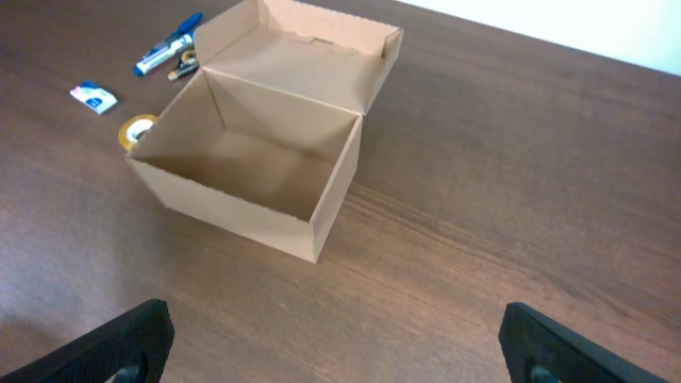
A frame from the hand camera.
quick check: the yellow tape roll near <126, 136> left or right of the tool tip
To reach the yellow tape roll near <126, 136>, the hand has to go left.
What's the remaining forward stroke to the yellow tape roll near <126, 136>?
The forward distance from the fingertips along the gripper's axis to the yellow tape roll near <126, 136> is 13.9in.
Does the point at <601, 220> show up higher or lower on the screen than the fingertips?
The point at <601, 220> is higher in the picture.
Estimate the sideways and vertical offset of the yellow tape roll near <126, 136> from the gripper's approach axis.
The in-plane displacement from the gripper axis to the yellow tape roll near <126, 136> amounts to 10.7in left and 1.9in down.
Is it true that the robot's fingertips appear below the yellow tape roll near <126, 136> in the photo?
Yes.
